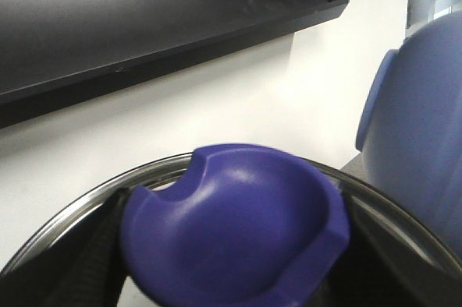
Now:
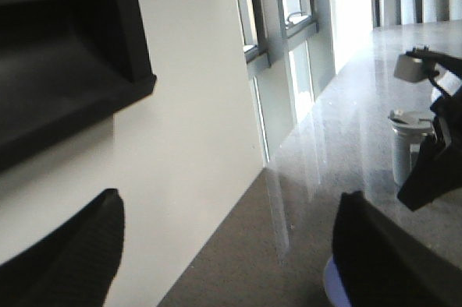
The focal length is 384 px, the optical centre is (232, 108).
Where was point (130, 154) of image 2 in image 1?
[299, 73]
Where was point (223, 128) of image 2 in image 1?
[372, 72]
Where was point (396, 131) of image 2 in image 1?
out of view
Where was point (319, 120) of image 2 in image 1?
out of view
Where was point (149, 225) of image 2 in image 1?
[300, 141]
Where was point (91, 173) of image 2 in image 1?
[270, 80]
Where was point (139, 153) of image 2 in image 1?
[305, 74]
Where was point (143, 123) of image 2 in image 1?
[313, 48]
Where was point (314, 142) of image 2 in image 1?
hidden
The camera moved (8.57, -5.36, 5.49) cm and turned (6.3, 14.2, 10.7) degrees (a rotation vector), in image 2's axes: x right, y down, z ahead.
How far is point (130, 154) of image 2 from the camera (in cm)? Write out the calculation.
Same point in image 1: (299, 73)
Lens distortion: small
Without the rotation = (299, 73) rotated by (-6.3, -14.2, -10.7) degrees = (200, 113)
Shift in x = 200 - 130 = 70 px
Pixels from centre = 200 - 232 = -32 px
Depth = (focal length * move right - pixels from centre * move ahead) / shift = (384 * 8.57 - (-32) * 5.49) / 70 = (3290.88 - (-175.68)) / 70 = 3466.56 / 70 = 49.5 cm
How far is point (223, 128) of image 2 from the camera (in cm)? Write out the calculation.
Same point in image 1: (372, 72)
Lens distortion: small
Without the rotation = (372, 72) rotated by (-6.3, -14.2, -10.7) degrees = (266, 100)
Shift in x = 266 - 223 = 43 px
Pixels from centre = 266 - 232 = 34 px
Depth = (focal length * move right - pixels from centre * move ahead) / shift = (384 * 8.57 - 34 * 5.49) / 43 = (3290.88 - 186.66) / 43 = 3104.22 / 43 = 72.2 cm
